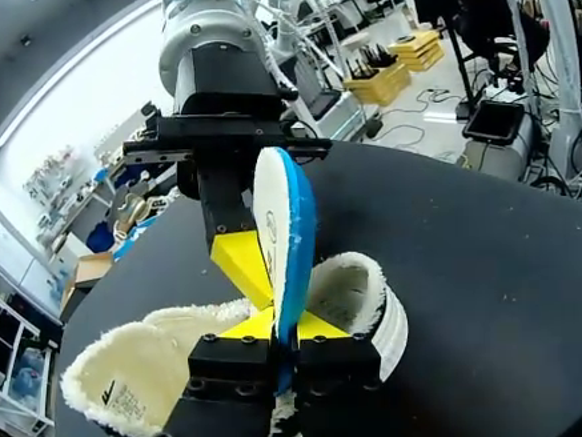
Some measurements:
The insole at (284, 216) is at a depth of 93 mm.
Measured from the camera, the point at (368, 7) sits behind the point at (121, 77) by 1200 mm.
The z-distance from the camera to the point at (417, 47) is 1987 mm.
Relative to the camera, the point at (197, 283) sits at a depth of 318 mm.
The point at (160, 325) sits 113 mm from the camera.
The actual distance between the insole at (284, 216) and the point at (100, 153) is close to 4675 mm.
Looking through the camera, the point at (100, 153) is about 3575 mm away.
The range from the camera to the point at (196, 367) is 72 mm.
